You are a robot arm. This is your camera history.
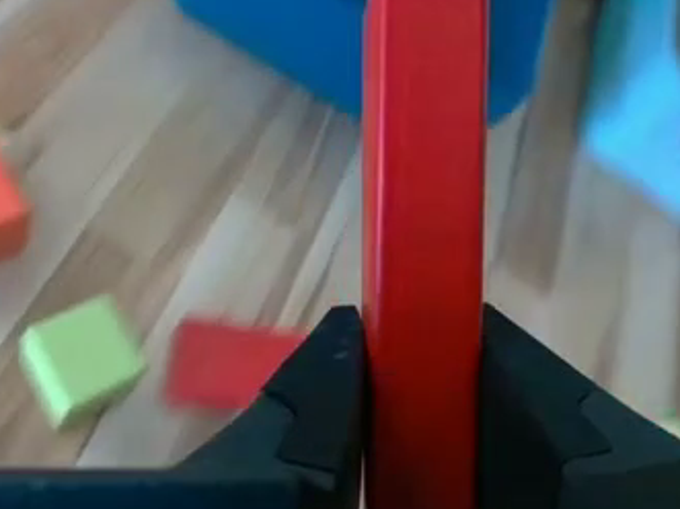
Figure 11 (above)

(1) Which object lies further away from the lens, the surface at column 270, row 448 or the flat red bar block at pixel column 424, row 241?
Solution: In this photo, of the surface at column 270, row 448 and the flat red bar block at pixel column 424, row 241, the more distant one is the flat red bar block at pixel column 424, row 241.
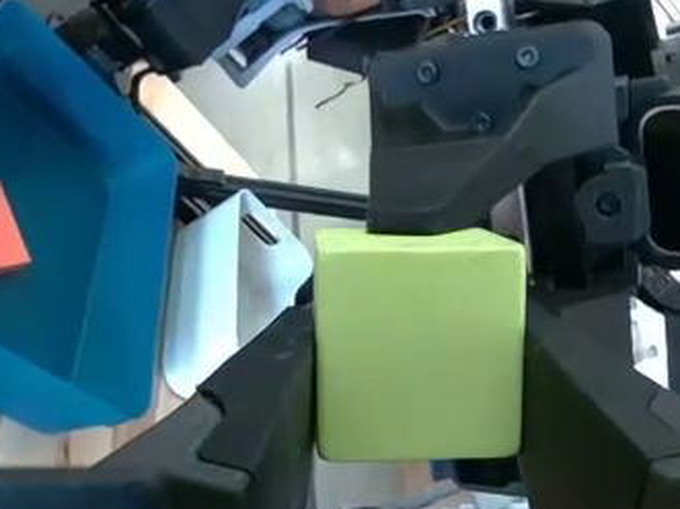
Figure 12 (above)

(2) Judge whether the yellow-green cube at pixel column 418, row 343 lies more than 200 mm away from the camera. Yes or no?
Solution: no
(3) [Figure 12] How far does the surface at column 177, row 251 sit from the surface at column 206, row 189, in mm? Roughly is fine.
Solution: The distance from the surface at column 206, row 189 to the surface at column 177, row 251 is 64 mm.
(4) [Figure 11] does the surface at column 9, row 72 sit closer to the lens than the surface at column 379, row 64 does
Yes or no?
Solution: no
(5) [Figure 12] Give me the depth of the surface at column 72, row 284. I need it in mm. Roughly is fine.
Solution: The depth at the surface at column 72, row 284 is 496 mm.
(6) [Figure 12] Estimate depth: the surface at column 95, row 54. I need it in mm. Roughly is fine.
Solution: The range from the camera to the surface at column 95, row 54 is 521 mm.
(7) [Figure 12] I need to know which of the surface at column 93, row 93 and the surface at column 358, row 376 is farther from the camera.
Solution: When the surface at column 93, row 93 and the surface at column 358, row 376 are compared by camera distance, the farther is the surface at column 93, row 93.
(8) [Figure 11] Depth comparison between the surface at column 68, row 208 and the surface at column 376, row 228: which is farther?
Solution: Of the surface at column 68, row 208 and the surface at column 376, row 228, the one sitting further away is the surface at column 68, row 208.
